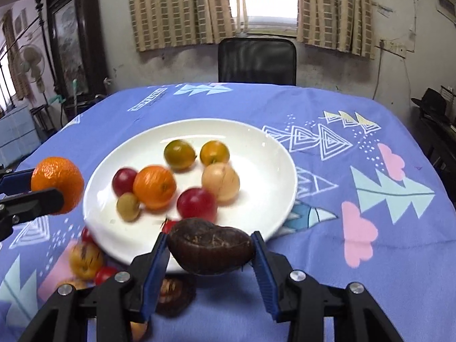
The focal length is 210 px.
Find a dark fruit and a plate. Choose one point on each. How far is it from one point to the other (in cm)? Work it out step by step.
Dark fruit: pixel (210, 246), depth ≈ 9.9 cm
Plate: pixel (264, 173), depth ≈ 25.3 cm
Gap across the image ≈ 8.0 cm
Depth gap = 25.3 - 9.9 = 15.4 cm
Distance = √(gap across the image² + depth gap²) = √(8.0² + 15.4²) = 17.4 cm
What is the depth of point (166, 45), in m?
1.112
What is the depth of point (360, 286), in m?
0.062
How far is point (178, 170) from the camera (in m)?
0.279
